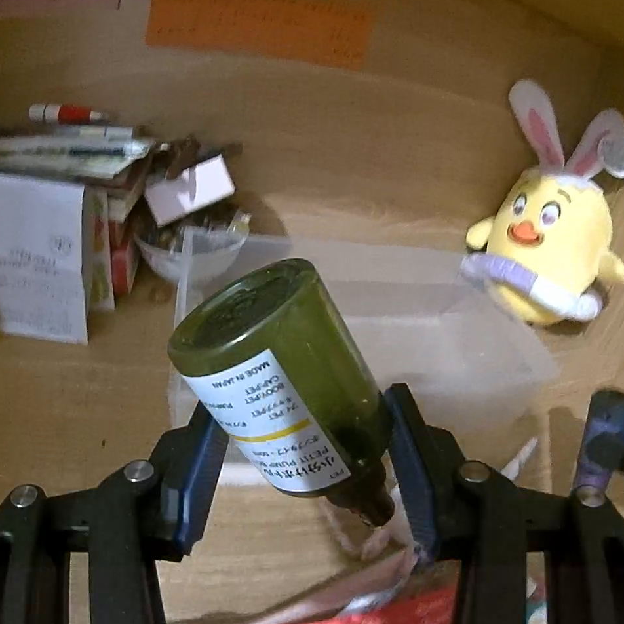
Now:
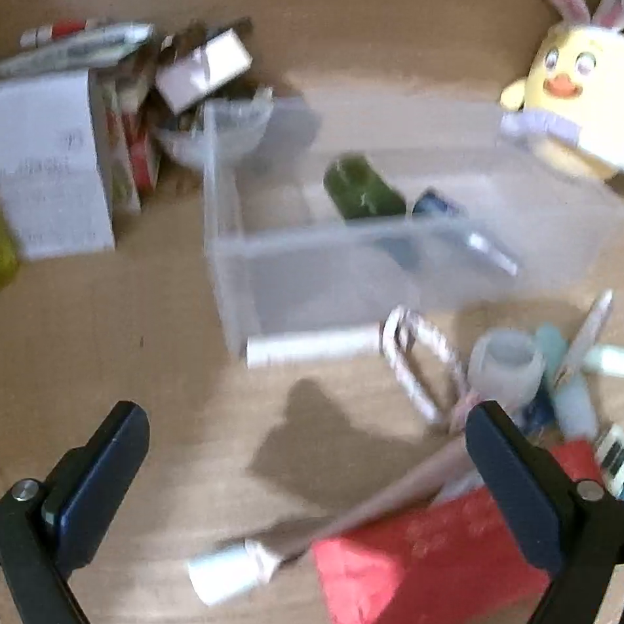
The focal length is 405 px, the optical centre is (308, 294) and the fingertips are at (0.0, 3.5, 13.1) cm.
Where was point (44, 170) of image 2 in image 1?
[32, 263]
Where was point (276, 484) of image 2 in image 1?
[208, 584]
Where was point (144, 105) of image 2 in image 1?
[131, 213]
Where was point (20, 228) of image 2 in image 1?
[3, 306]
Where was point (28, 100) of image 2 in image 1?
[27, 196]
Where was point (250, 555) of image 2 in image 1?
out of view
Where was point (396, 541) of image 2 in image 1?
out of view
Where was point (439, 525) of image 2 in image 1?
out of view
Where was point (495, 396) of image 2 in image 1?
[403, 535]
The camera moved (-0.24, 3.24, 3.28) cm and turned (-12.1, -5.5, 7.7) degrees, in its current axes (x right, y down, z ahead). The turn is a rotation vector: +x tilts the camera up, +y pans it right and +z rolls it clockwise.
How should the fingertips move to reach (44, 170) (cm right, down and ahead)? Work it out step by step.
Match in image 1: (32, 263)
Lens distortion: too large to triangulate
Depth ~ 22.1 cm
Right of the camera ~ -17.8 cm
Down from the camera ~ -8.3 cm
From the fingertips = (right, down, depth) - fingertips = (-17.8, -8.3, 22.1) - (0.0, 3.5, 13.1) = (-17.8, -11.8, 9.0) cm
Is that point where the fingertips would close? no
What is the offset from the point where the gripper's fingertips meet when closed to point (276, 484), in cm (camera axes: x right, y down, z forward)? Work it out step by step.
Match in image 1: (208, 584)
Lens distortion: too large to triangulate
Depth ~ 16.7 cm
Right of the camera ~ -1.4 cm
Down from the camera ~ 8.5 cm
From the fingertips = (right, down, depth) - fingertips = (-1.4, 8.5, 16.7) - (0.0, 3.5, 13.1) = (-1.4, 5.0, 3.6) cm
Is that point where the fingertips would close? no
